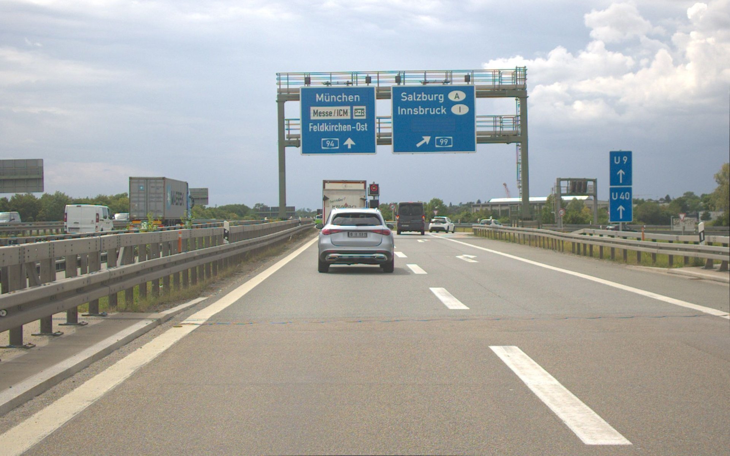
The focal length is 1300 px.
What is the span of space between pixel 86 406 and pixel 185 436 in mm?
1541

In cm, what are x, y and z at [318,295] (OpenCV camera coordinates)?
(-79, 127, 2335)

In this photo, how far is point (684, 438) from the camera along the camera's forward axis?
28.4 feet

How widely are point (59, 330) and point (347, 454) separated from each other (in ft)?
24.0

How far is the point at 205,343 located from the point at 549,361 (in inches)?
155

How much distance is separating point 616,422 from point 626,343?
217 inches

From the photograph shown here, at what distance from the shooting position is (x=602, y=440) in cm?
858

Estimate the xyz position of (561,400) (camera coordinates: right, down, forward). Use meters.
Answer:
(1.58, 1.40, 10.36)

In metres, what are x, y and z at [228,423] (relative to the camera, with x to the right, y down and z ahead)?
(-0.94, 1.39, 9.12)

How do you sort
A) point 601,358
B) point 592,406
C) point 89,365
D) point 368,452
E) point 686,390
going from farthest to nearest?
point 601,358, point 89,365, point 686,390, point 592,406, point 368,452

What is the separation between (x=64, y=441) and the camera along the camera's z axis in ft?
28.1

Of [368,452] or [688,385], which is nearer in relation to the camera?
[368,452]

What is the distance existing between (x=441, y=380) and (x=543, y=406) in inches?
64.1

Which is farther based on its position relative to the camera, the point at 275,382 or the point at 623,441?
the point at 275,382

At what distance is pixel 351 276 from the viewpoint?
29382mm

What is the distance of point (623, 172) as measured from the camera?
152 ft

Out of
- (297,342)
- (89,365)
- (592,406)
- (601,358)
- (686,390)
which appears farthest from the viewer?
(297,342)

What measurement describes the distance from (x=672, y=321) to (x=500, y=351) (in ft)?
15.6

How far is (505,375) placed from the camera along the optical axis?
1192 cm

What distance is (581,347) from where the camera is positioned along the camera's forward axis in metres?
14.3

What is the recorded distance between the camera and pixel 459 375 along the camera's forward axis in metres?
11.9

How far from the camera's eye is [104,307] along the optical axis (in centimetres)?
1729

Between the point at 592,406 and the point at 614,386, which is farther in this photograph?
the point at 614,386
